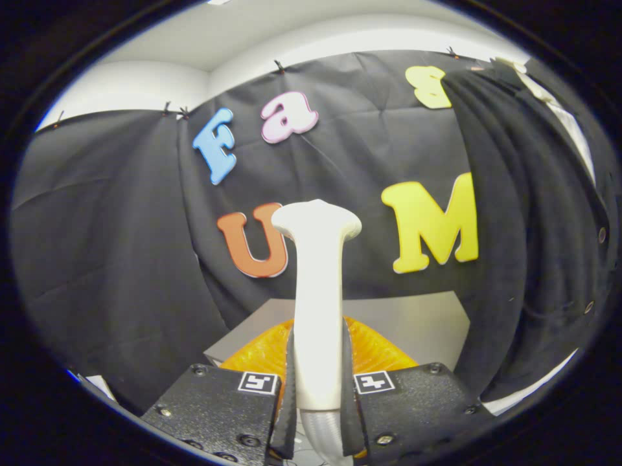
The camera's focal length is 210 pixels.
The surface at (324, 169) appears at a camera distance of 636 millimetres.
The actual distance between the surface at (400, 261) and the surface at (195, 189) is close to 850 millimetres.
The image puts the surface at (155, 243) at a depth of 636 millimetres.
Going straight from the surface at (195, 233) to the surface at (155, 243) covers 198 millimetres.
